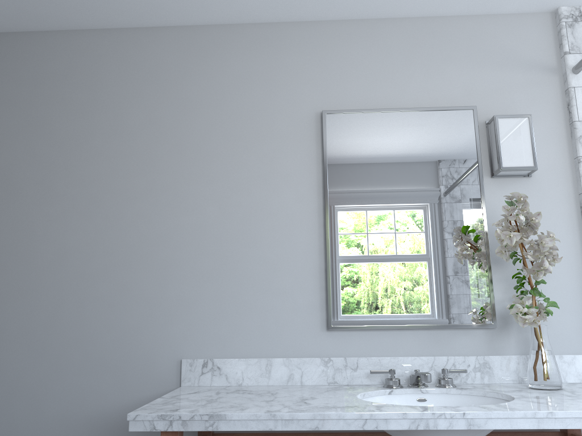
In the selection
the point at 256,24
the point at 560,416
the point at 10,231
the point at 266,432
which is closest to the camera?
the point at 560,416

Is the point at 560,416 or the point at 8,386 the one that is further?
the point at 8,386

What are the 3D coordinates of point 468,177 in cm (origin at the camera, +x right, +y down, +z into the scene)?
(77, -18, 221)

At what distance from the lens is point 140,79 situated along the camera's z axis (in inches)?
94.3

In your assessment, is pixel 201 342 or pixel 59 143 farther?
pixel 59 143

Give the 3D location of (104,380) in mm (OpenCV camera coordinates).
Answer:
(-788, 685, 2127)

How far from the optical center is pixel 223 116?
2340mm

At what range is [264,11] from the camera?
234 cm

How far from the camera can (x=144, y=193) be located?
2.28m

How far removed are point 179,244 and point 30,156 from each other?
2.73 feet

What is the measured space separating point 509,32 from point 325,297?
1.51m

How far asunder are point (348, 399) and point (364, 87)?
1.39 meters

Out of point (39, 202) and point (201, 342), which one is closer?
point (201, 342)

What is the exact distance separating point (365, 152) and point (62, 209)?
139cm

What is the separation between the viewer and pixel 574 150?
2.22 m

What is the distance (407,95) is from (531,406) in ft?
4.61

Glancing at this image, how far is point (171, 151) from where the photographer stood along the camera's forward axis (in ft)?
7.60

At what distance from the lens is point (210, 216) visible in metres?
2.25

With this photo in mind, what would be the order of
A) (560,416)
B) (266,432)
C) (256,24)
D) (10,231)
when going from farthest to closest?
(256,24), (10,231), (266,432), (560,416)

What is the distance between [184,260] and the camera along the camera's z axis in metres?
2.21

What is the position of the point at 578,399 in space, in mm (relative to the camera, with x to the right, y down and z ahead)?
(929, 587, 1630)

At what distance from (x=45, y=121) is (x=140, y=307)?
1.00 meters

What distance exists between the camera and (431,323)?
209 centimetres
